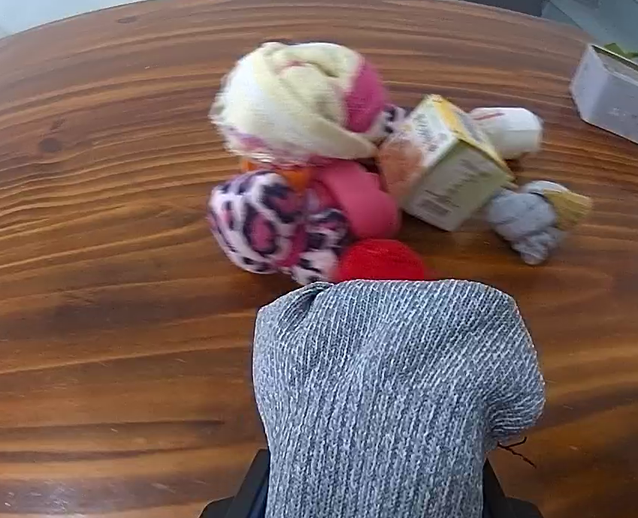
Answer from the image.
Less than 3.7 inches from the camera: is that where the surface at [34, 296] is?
no
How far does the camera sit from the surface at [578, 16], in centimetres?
136.6 centimetres
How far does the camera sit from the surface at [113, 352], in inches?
7.9 inches
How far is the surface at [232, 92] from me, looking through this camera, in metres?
0.181 metres
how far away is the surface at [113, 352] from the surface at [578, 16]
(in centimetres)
184.1 centimetres
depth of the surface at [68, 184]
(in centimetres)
27.9 centimetres
